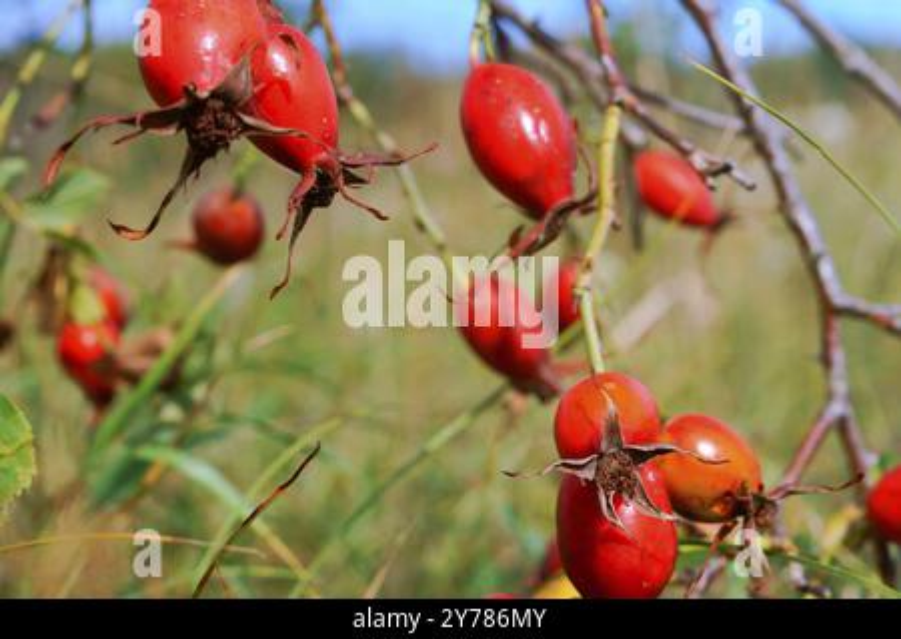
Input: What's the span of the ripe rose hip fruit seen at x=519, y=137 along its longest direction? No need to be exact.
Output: 2 cm or so.
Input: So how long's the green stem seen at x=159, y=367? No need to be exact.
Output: About 5 cm, I think.
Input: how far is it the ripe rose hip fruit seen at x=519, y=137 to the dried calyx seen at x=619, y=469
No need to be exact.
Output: I'd say 6 cm.
